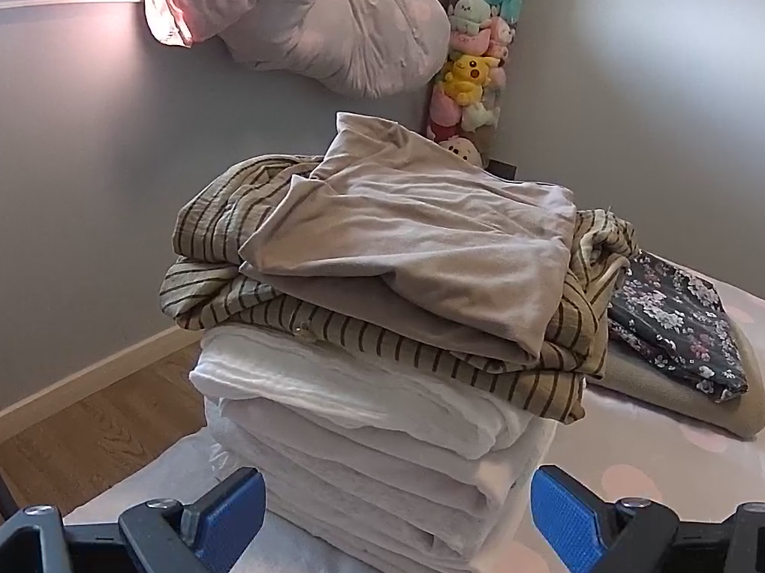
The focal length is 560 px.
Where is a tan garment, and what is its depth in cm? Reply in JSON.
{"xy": [399, 236], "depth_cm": 34.3}
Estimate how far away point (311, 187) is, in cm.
35.8
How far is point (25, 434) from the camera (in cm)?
109.1
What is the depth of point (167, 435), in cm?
119.9
